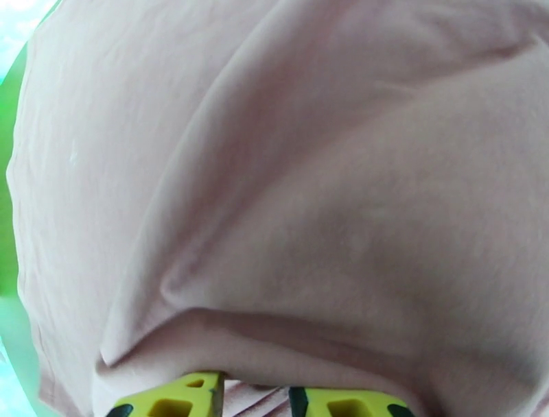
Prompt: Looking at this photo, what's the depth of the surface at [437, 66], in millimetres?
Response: 64

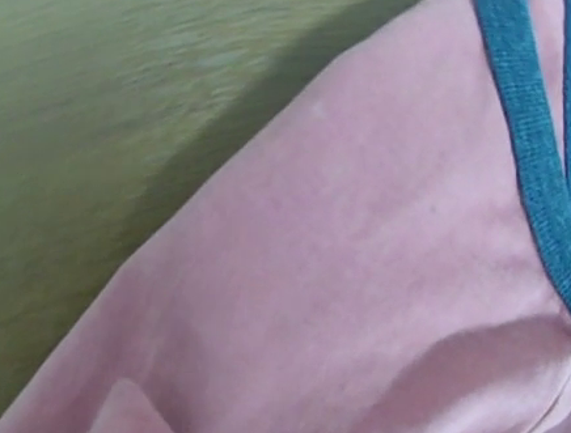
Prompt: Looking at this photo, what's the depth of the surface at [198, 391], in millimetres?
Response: 111

